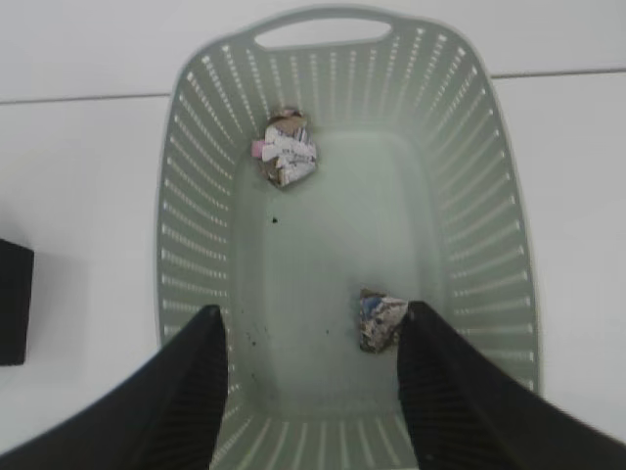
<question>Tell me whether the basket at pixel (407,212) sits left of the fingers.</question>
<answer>No.</answer>
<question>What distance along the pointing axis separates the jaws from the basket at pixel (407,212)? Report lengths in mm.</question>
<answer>171 mm.</answer>
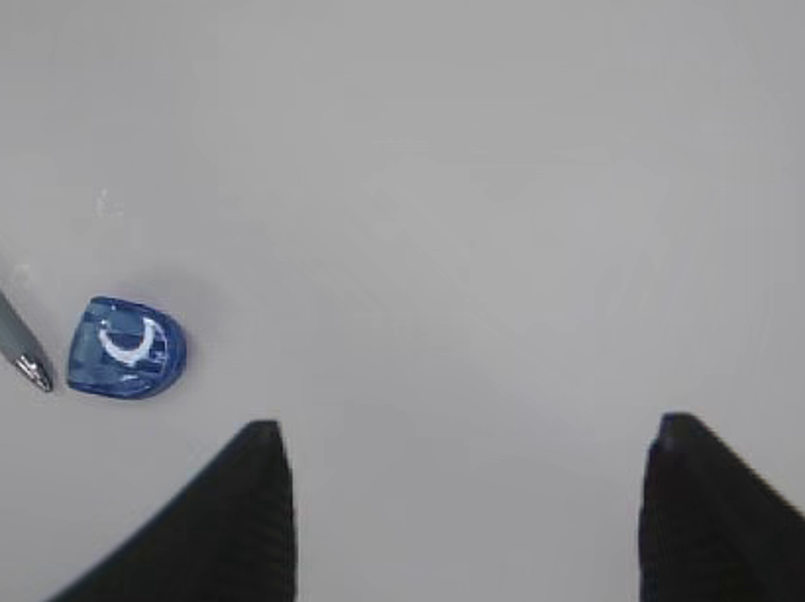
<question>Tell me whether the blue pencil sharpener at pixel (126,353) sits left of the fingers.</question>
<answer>Yes.</answer>
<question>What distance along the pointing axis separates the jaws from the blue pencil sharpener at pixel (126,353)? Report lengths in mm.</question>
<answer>214 mm.</answer>
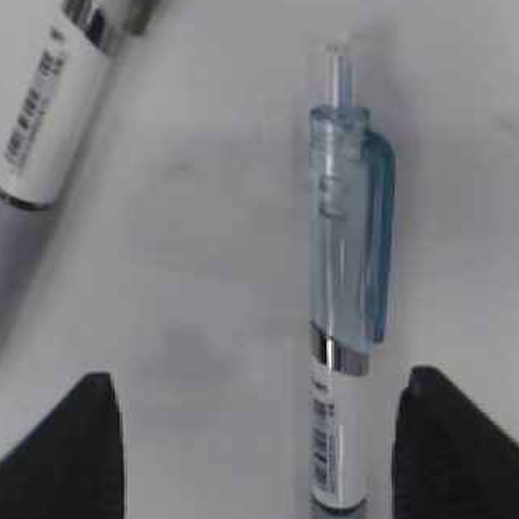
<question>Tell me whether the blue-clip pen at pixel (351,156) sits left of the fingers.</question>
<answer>No.</answer>
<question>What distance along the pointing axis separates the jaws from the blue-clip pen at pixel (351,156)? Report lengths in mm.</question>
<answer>34 mm.</answer>
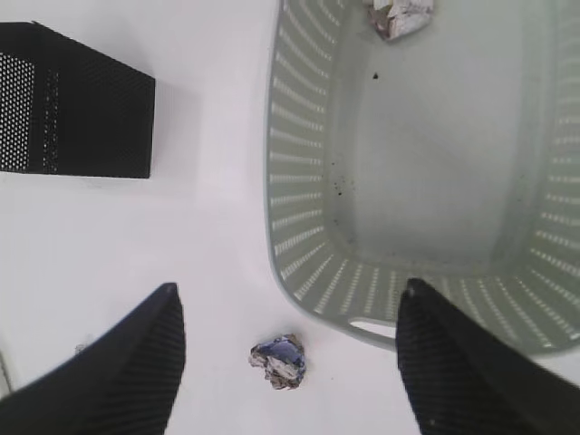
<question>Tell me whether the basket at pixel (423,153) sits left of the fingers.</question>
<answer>No.</answer>
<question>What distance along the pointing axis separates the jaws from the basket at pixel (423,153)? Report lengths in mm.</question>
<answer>158 mm.</answer>
